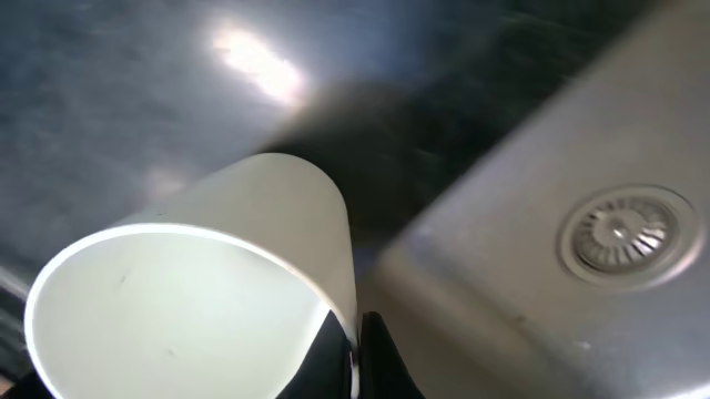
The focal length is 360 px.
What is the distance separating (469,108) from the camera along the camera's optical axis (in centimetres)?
12.5

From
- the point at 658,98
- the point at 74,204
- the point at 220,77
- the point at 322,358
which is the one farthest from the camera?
the point at 74,204

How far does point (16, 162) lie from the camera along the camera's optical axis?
7.14 inches

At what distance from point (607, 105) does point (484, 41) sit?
45 mm

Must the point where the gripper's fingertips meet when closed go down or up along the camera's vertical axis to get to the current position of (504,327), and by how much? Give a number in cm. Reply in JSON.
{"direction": "down", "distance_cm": 3.0}

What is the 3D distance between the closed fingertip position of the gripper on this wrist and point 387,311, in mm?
89

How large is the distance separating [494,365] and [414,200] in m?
0.10

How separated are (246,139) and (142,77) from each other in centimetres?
4.8

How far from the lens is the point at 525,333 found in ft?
0.56

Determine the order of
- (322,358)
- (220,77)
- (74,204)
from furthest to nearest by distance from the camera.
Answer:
(74,204), (220,77), (322,358)

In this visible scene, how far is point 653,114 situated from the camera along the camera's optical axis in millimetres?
115

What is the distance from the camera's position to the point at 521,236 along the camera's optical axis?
0.15 m

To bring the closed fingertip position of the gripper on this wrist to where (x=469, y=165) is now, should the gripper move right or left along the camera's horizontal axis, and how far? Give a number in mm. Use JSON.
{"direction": "right", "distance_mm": 42}

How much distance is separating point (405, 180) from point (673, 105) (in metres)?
0.09

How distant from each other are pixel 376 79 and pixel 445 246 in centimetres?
7.5

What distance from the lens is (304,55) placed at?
0.13 metres

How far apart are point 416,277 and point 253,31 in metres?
0.12

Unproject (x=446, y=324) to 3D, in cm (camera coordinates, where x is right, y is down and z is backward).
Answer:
(4.5, 5.9, -17.8)

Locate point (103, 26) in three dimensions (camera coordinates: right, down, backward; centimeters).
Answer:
(-9.6, -6.8, -13.7)

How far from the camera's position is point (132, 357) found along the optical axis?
9.4 cm

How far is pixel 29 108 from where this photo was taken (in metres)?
0.16

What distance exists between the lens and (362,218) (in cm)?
15.7

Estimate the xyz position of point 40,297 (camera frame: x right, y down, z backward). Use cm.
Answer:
(-6.5, 1.9, -7.4)

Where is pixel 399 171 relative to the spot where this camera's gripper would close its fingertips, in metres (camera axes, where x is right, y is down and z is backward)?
(0.017, -0.042, -0.045)

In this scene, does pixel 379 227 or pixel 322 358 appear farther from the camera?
pixel 379 227

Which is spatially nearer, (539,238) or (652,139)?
(652,139)

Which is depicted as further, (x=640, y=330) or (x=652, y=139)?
(x=640, y=330)
